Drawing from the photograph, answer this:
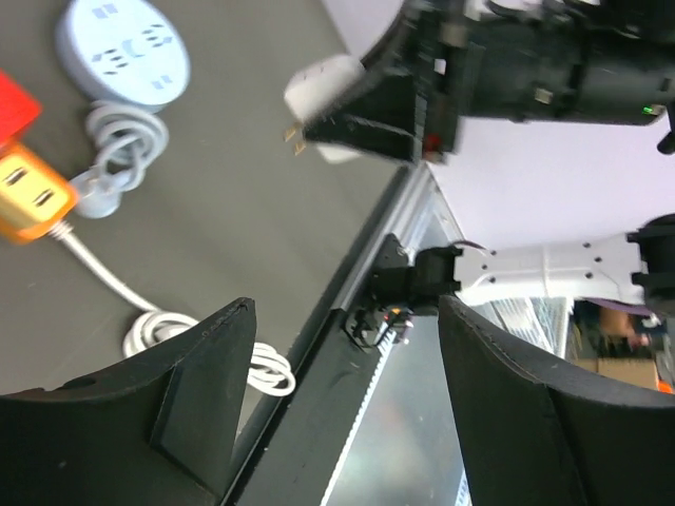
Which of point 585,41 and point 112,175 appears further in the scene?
point 112,175

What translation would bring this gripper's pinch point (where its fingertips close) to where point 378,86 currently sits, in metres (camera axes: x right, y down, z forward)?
(0.019, -0.113, 0.082)

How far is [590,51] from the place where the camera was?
0.206 meters

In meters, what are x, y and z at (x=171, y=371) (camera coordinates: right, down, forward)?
(-0.034, 0.024, 0.082)

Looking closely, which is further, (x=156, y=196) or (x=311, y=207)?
(x=311, y=207)

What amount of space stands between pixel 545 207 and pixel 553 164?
0.097 meters

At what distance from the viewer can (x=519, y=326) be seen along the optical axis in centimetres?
104.0

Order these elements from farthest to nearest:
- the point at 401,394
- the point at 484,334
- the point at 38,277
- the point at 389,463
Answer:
1. the point at 401,394
2. the point at 389,463
3. the point at 38,277
4. the point at 484,334

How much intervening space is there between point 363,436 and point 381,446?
5.0 cm

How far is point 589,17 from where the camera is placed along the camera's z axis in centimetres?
20.7

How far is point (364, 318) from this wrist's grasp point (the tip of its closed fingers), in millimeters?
453

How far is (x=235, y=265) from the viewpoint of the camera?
450 mm

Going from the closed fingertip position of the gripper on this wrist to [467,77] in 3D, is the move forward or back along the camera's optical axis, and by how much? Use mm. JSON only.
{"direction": "forward", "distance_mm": 58}

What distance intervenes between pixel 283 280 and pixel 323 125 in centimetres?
27.1

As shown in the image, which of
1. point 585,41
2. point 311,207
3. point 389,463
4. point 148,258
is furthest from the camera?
point 389,463

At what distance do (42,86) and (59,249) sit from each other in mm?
131

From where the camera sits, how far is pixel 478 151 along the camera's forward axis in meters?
0.771

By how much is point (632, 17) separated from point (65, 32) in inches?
15.15

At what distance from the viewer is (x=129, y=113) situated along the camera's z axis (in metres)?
0.346

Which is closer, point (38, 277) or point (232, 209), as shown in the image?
point (38, 277)

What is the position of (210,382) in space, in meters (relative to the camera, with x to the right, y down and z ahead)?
(-0.033, 0.032, 0.101)

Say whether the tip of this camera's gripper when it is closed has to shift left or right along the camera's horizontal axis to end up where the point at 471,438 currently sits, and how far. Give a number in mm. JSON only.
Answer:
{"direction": "right", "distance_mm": 33}

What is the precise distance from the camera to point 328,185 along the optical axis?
1.927ft

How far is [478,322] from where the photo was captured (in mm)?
114

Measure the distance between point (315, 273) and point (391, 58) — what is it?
357 millimetres

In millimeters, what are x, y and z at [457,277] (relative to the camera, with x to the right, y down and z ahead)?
(144, 30, 519)

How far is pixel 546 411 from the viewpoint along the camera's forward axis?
6.7 cm
